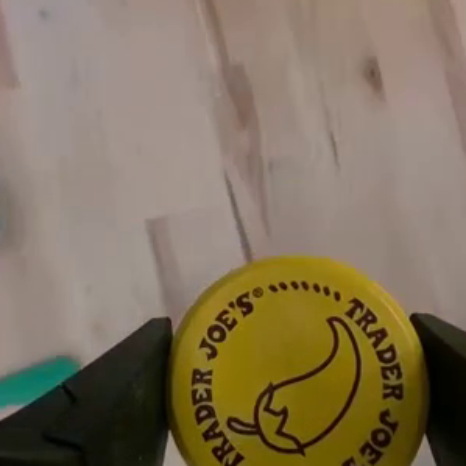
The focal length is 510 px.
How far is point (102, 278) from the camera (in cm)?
25.0
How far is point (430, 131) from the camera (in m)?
0.252
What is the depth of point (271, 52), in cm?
25.2
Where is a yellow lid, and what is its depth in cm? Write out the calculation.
Location: (298, 385)
Edge pixels: (170, 391), (427, 391)
Size in pixels = 427 - 170 = 257 px
Physical size: about 4.6 cm
Depth = focal length * physical size / size in pixels = 510 * 4.6 / 257 = 9.1 cm
